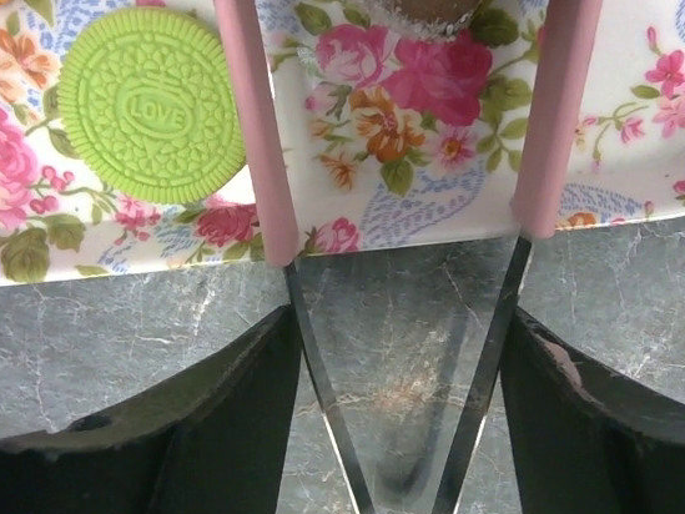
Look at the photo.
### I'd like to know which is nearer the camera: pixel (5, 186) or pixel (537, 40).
pixel (537, 40)

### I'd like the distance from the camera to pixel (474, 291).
Roughly 15.1 cm.

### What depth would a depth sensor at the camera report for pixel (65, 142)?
14.0 cm.

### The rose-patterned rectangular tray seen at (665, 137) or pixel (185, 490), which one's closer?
It looks like pixel (185, 490) is nearer.

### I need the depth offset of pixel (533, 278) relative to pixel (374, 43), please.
It's 2.2 cm farther away.

